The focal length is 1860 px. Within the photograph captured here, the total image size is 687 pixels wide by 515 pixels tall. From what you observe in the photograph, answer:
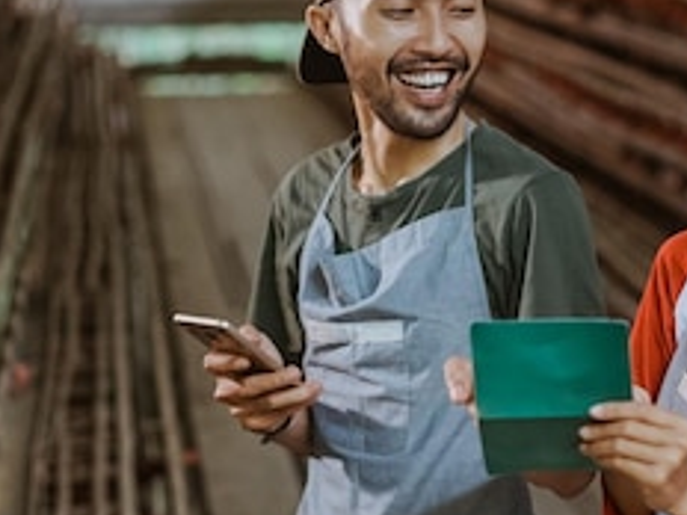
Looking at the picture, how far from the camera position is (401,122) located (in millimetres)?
2061

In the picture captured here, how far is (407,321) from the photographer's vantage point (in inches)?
81.7

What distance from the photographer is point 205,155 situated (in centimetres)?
1058

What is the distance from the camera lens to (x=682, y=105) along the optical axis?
23.0 ft

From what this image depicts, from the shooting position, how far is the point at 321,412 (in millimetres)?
2164

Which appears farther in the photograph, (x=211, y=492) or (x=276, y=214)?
(x=211, y=492)

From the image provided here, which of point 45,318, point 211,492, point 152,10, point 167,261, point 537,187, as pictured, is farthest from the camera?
point 152,10

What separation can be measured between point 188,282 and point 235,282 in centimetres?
20

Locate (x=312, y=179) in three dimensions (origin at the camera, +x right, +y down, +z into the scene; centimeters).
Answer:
(-4, -10, 226)

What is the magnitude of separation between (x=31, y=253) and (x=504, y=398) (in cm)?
517

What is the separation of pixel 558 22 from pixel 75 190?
259 cm

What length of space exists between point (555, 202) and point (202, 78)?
42.7 feet

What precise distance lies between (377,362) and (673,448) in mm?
636

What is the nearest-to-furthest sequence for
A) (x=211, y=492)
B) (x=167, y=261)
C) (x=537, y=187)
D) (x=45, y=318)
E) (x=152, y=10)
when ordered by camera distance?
1. (x=537, y=187)
2. (x=211, y=492)
3. (x=45, y=318)
4. (x=167, y=261)
5. (x=152, y=10)

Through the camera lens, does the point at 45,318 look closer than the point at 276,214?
No

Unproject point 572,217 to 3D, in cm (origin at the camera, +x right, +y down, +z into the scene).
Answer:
(25, -4, 203)

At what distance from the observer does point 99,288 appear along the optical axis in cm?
663

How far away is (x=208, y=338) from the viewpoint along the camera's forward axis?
6.48 feet

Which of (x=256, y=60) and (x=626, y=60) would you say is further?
(x=256, y=60)

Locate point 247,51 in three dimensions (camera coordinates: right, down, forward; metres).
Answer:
(-0.80, -1.72, 15.62)

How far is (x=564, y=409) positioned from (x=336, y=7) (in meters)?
0.73

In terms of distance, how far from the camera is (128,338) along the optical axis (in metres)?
6.17

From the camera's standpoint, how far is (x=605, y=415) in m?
1.51
